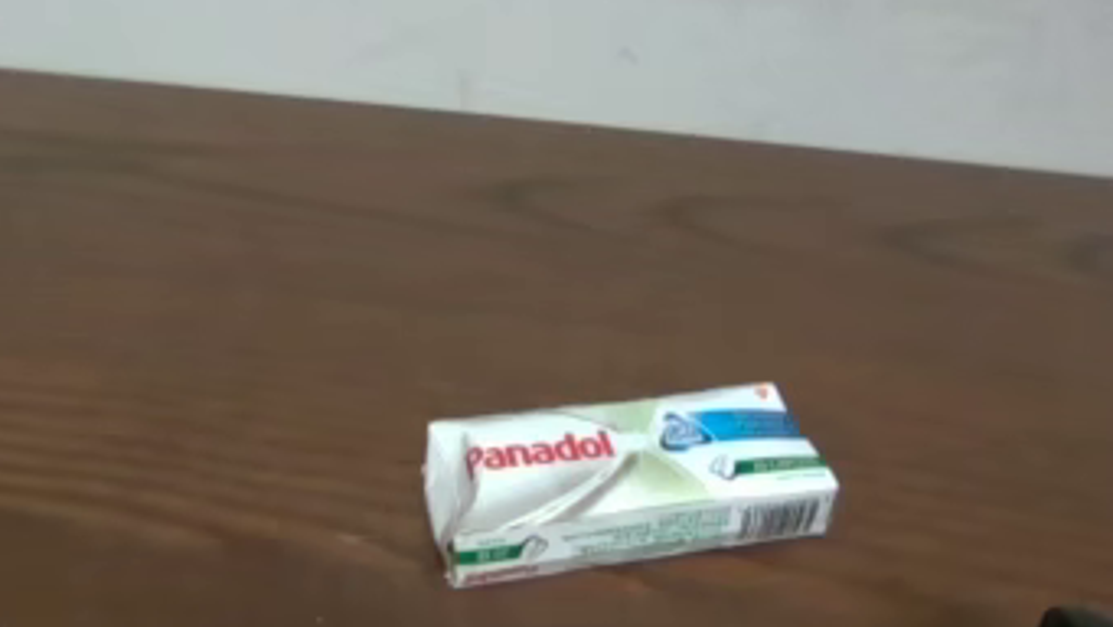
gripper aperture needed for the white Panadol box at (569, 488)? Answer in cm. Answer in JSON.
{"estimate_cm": 4.8}
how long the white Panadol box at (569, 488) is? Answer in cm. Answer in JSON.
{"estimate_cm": 12.3}
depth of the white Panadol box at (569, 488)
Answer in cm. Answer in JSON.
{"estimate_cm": 31.8}
